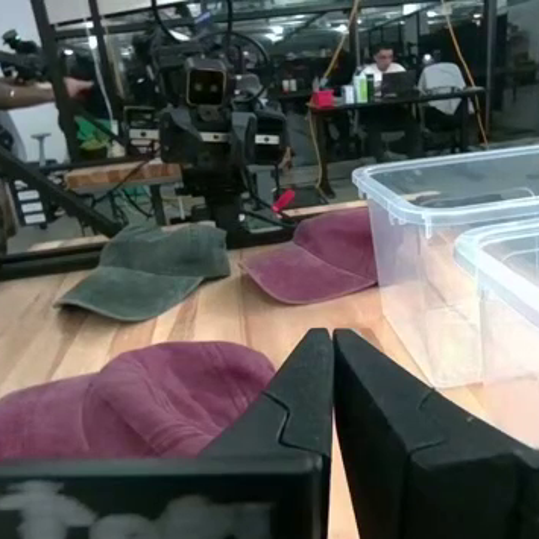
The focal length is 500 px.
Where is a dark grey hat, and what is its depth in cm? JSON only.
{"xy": [158, 263], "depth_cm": 61.3}
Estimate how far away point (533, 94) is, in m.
4.767
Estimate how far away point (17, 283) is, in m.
0.714
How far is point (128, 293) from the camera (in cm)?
58.0
